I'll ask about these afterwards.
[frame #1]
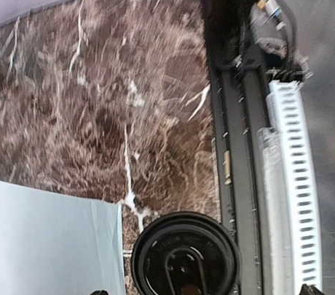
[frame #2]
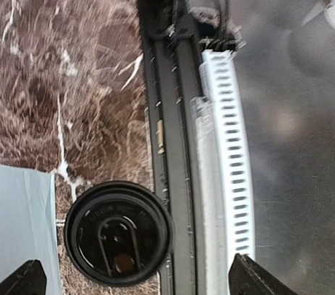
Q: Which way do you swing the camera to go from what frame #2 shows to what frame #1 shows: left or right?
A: Left.
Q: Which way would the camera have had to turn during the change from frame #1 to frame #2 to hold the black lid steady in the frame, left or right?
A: Left.
